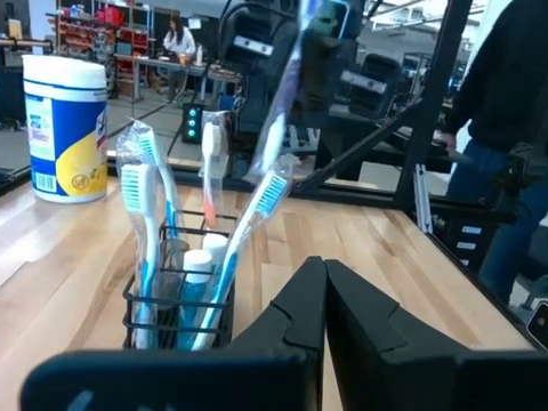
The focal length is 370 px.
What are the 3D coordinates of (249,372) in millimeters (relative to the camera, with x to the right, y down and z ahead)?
(-2, 16, 36)

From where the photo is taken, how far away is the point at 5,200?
0.623 meters

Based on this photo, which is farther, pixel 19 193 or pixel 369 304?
pixel 19 193

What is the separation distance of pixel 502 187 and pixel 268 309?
3.189 feet

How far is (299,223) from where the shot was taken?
72.0 cm

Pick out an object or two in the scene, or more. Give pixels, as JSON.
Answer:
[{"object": "person", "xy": [501, 91]}]

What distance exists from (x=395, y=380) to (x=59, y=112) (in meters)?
0.649

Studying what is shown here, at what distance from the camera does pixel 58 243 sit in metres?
0.522

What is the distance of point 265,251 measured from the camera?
58.8 centimetres

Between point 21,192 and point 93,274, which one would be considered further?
point 21,192

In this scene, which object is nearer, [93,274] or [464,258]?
[93,274]

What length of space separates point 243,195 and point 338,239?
0.761ft

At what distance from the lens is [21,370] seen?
1.063 feet

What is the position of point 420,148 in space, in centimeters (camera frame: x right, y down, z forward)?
(32.0, -12.3, 79.4)

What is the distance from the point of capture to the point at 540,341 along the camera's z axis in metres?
0.436

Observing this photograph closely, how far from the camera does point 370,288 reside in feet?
0.274

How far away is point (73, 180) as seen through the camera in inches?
24.83

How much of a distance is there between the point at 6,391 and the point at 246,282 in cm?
26.9
